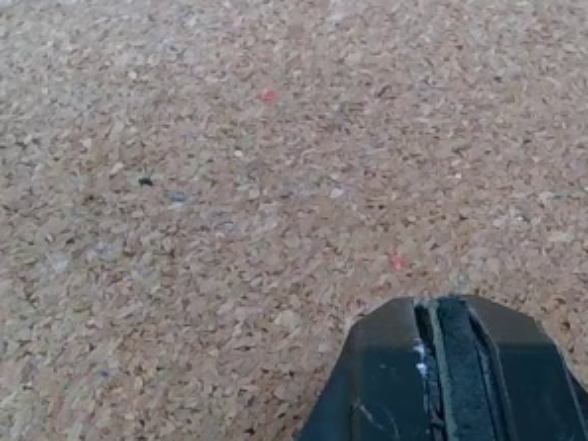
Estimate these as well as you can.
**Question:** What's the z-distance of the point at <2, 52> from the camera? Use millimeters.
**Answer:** 156

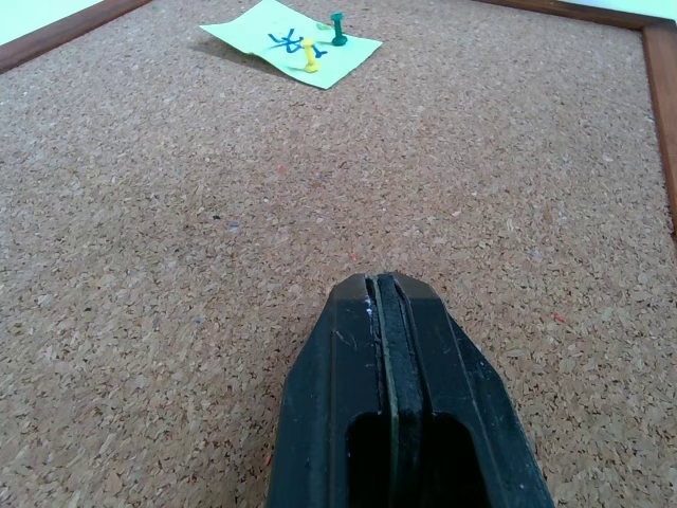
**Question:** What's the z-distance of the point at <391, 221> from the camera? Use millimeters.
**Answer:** 128

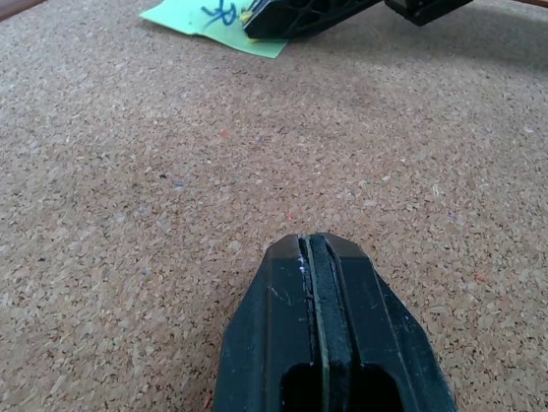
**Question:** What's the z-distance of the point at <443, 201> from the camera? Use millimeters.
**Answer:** 124

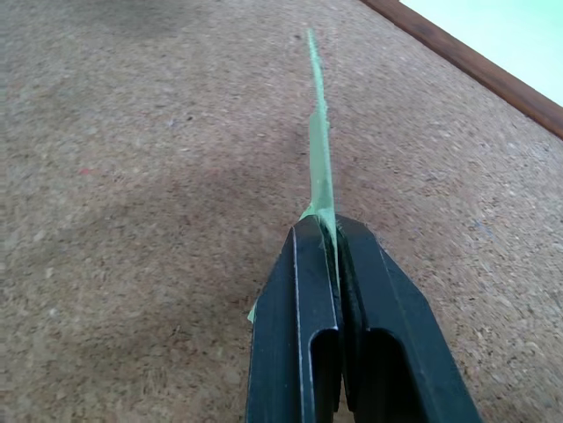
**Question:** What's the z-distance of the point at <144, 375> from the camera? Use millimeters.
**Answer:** 89

